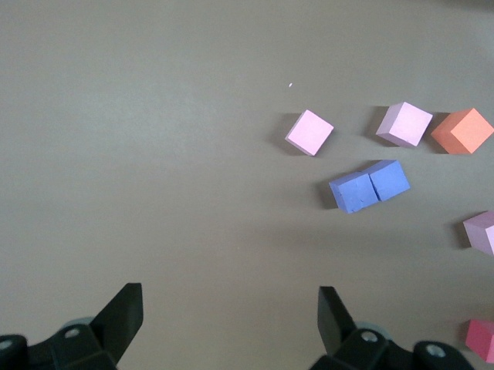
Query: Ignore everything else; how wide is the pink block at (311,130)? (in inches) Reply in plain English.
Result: The physical width of the pink block at (311,130) comes out to 2.5 inches.
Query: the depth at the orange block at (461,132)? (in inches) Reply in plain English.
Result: The distance from the camera to the orange block at (461,132) comes out to 21.6 inches.
